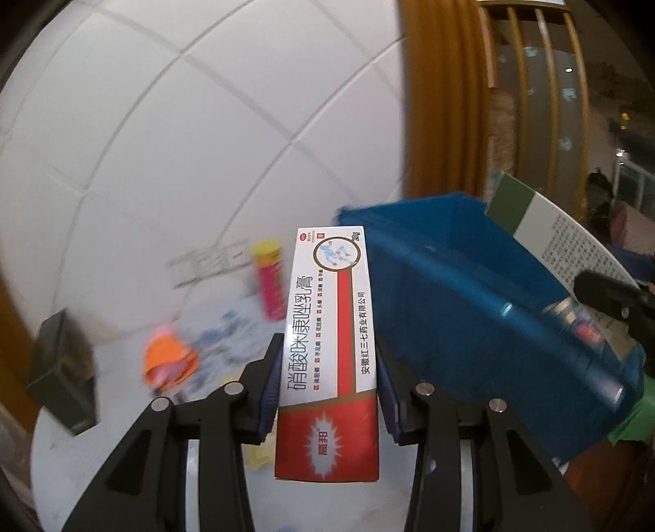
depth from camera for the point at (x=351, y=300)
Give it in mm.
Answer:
Maybe 118 mm.
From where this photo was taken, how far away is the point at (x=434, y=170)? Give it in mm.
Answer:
About 806 mm.
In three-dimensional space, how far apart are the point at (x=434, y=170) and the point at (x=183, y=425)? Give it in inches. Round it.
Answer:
That's roughly 38 in.
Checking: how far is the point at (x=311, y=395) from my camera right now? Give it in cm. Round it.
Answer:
Estimated at 9 cm.
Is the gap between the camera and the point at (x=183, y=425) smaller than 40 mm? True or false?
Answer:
false
